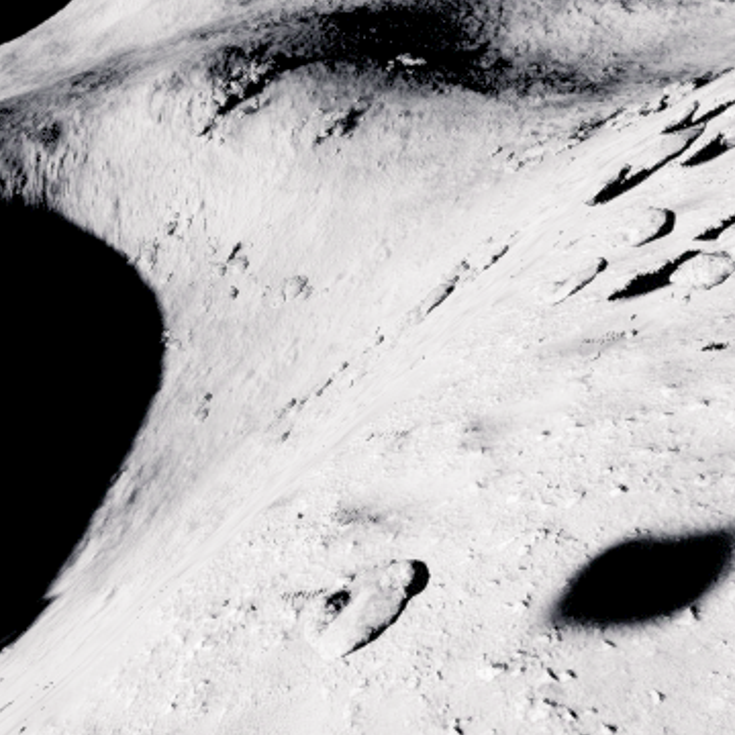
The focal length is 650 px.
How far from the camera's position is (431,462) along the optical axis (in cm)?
482

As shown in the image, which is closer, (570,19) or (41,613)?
(41,613)

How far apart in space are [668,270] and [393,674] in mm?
4361

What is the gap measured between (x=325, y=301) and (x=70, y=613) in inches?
887

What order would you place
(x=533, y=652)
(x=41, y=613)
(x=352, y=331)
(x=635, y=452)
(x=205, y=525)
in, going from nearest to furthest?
(x=533, y=652) < (x=635, y=452) < (x=205, y=525) < (x=41, y=613) < (x=352, y=331)

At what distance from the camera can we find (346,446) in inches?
255

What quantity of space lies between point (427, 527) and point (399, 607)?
5.67 feet

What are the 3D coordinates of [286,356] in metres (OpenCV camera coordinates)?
(-4.68, -0.63, 36.09)

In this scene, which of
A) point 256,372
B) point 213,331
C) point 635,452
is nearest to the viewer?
point 635,452

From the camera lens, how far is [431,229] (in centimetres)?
3558

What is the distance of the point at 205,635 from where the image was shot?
13.8 feet

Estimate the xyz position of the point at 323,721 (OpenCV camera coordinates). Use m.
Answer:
(-0.20, 1.52, 2.78)

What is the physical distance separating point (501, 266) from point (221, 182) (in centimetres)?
4564

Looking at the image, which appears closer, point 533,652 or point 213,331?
point 533,652

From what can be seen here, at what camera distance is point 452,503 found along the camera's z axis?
13.3ft

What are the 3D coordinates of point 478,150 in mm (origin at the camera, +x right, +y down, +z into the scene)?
(6690, -13682, 42425)

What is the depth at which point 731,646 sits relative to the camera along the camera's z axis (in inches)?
83.5

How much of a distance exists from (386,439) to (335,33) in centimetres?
7145

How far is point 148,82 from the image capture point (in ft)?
224

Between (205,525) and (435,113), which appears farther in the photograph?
(435,113)

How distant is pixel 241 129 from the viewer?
2296 inches

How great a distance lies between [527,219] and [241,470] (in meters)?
13.9

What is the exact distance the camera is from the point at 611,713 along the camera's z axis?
6.92ft
